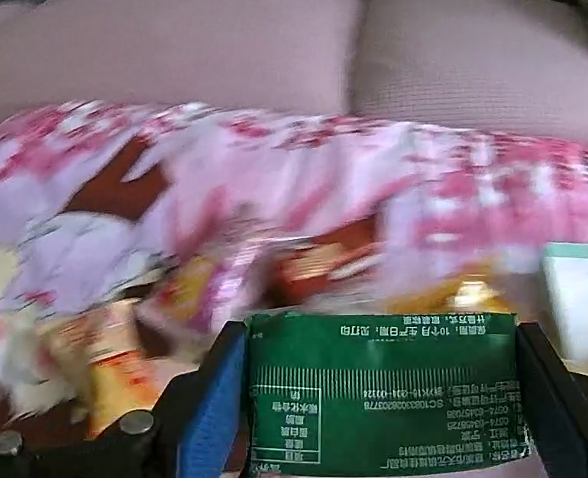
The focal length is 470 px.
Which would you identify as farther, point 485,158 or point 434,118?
point 434,118

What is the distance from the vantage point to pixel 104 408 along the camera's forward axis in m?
0.209

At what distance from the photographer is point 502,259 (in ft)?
1.005

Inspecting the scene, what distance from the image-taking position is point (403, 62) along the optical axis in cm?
54.5

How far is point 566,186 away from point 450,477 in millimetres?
275

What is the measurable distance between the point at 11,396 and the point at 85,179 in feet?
0.635

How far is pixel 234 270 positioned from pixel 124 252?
3.79 inches

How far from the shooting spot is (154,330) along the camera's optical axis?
27.8 centimetres

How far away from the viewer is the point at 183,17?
2.176ft

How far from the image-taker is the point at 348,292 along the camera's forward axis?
11.09 inches

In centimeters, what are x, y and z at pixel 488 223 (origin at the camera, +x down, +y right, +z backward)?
(-1.1, 14.5, -33.1)

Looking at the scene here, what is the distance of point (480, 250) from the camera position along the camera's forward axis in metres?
0.314

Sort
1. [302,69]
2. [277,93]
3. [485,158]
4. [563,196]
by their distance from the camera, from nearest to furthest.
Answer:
1. [563,196]
2. [485,158]
3. [277,93]
4. [302,69]

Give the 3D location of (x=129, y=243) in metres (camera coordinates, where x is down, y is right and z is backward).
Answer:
(0.005, -0.117, -0.319)

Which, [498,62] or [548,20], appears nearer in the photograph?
[498,62]

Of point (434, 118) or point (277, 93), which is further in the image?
point (277, 93)

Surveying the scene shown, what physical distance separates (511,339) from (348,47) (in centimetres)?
64.6

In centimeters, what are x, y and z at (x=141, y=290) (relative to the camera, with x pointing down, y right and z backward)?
(3.4, -10.1, -29.6)

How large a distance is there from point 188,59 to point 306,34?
181 millimetres

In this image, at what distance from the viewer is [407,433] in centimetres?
9.4

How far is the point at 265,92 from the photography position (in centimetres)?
50.8

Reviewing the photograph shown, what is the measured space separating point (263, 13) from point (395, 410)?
0.699 m

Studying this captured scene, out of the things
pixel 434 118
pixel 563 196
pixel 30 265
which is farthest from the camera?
pixel 434 118
